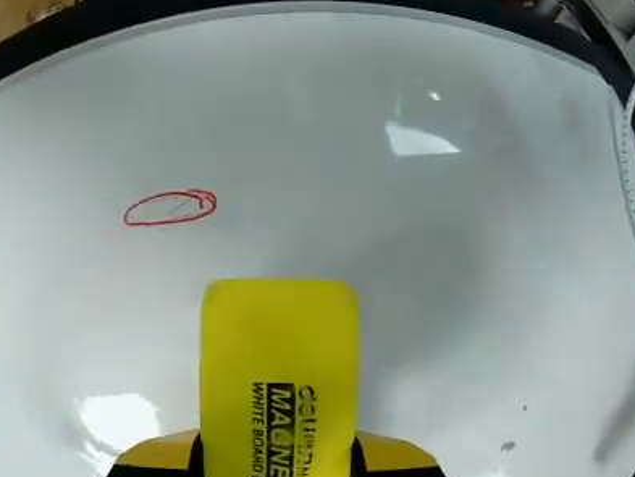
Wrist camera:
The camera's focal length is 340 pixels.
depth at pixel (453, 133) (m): 0.205
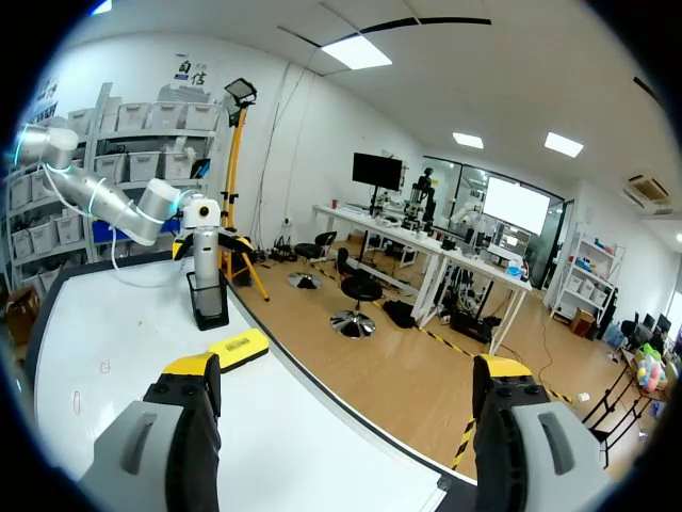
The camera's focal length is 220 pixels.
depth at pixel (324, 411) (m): 0.281
